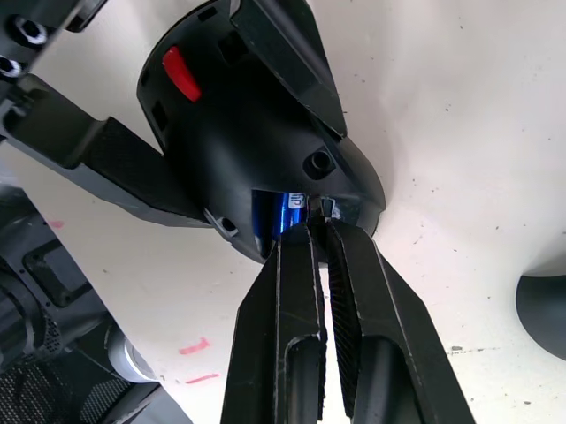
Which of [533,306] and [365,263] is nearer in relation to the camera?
[365,263]

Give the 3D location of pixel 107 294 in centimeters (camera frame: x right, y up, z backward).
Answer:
(-9.1, -4.4, -17.8)

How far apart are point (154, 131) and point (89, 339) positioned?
32.6 centimetres

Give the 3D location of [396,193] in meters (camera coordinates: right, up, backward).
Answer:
(0.042, 0.006, -0.130)

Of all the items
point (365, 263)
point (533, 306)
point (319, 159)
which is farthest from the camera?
point (533, 306)

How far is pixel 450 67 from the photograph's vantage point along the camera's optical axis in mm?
111

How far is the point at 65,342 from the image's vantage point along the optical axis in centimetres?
32.2

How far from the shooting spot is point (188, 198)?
11.7cm

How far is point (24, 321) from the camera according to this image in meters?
0.29

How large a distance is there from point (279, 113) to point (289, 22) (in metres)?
0.03

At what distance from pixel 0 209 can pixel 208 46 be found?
34.0 centimetres

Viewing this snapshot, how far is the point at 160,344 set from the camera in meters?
0.18

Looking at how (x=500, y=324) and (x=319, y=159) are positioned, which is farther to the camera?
(x=500, y=324)

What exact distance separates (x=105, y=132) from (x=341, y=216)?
0.08 m

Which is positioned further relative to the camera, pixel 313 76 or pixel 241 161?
pixel 241 161

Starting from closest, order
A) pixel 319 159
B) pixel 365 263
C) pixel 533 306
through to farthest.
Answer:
pixel 365 263
pixel 319 159
pixel 533 306

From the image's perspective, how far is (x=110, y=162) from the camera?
97mm

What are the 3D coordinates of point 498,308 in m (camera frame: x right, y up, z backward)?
(0.086, -0.039, -0.137)

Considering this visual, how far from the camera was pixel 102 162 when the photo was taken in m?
0.09

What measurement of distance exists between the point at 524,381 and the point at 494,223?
2.96 inches

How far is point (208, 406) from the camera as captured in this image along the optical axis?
0.19m

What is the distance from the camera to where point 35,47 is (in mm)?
76

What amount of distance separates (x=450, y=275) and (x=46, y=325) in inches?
13.46
